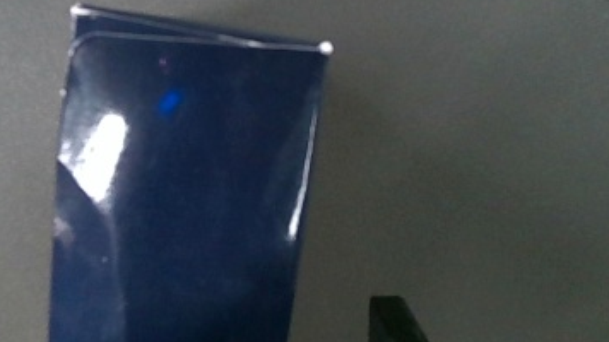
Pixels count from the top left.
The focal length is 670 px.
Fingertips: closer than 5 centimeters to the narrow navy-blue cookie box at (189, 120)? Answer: no
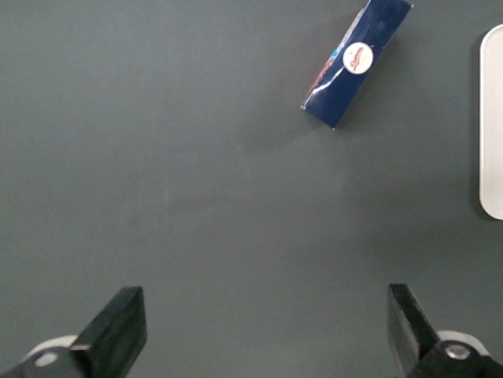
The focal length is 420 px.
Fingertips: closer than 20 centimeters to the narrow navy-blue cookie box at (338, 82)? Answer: no
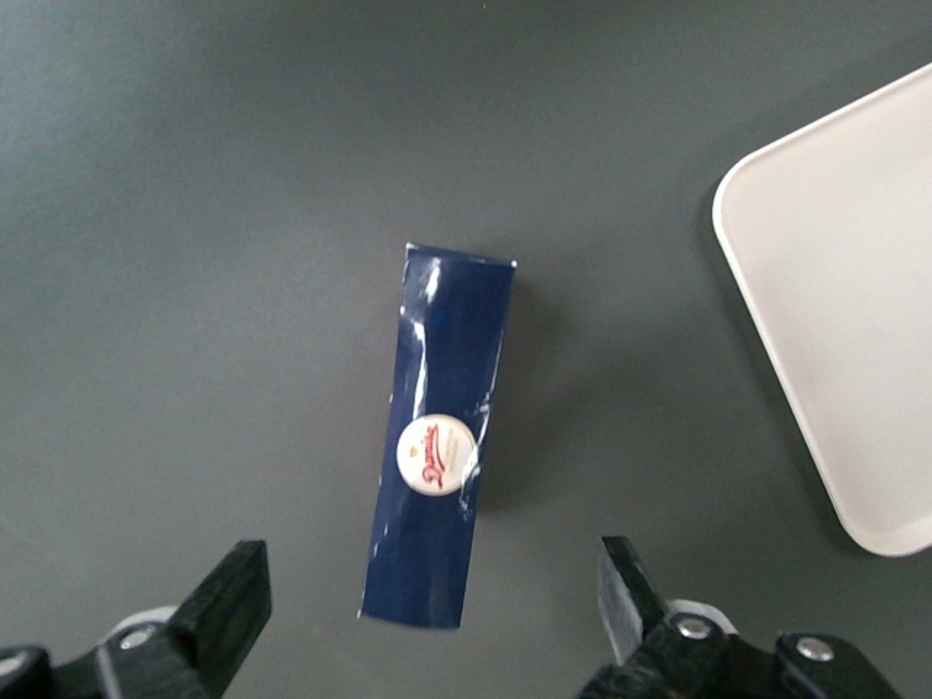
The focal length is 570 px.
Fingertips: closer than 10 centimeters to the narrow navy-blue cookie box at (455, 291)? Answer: yes
